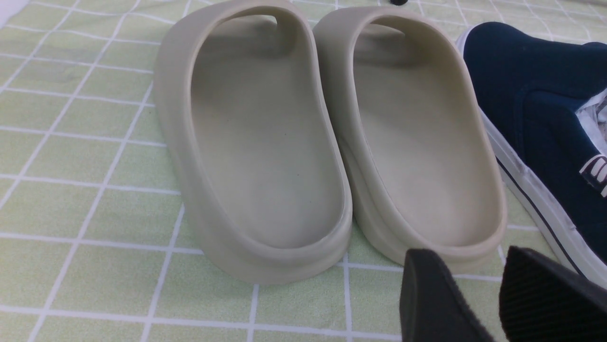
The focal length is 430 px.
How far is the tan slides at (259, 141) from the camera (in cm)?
26.1
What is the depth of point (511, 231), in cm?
31.4
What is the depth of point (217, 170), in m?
0.28
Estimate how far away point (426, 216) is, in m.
0.28
